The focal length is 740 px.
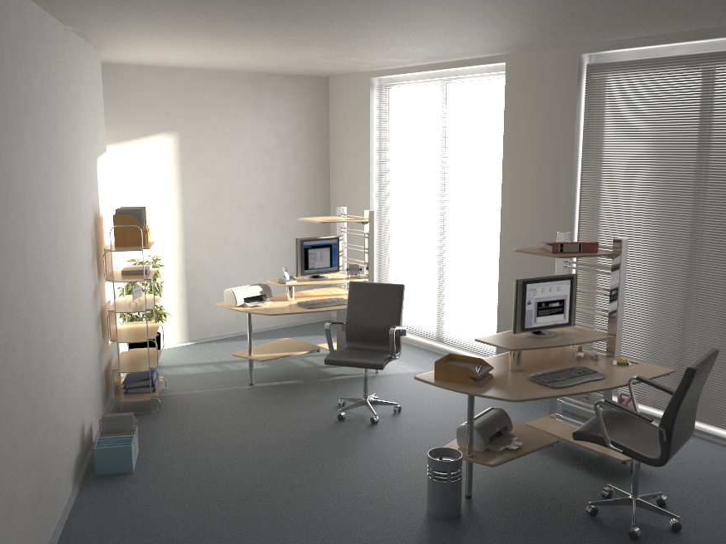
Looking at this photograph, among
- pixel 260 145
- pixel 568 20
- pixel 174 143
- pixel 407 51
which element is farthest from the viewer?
pixel 260 145

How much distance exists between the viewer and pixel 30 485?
373cm

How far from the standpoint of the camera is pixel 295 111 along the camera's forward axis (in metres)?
8.70

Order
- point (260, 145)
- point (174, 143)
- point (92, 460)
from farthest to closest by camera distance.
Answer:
point (260, 145) → point (174, 143) → point (92, 460)

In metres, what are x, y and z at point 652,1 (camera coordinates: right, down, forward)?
(1.63, -1.53, 4.19)

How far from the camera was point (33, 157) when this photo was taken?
406 centimetres

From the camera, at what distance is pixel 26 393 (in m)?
3.72

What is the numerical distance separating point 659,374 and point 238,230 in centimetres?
510

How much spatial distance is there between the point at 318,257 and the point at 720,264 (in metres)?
3.54

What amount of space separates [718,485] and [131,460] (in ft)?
12.8

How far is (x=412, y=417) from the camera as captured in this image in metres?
6.01

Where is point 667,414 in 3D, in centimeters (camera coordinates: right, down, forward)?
(164, 77, 396)

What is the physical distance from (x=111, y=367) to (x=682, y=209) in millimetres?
4884

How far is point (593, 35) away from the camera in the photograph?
18.0 ft

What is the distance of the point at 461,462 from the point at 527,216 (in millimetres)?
3013

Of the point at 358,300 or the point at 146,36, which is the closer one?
the point at 146,36

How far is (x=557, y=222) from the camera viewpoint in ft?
21.2

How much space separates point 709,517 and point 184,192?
5.87 metres

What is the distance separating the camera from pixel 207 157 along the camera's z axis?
8095 mm

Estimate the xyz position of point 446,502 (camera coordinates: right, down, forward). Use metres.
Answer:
(0.49, 1.37, 4.35)

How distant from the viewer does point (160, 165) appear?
7783 millimetres

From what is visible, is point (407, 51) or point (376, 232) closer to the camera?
point (407, 51)
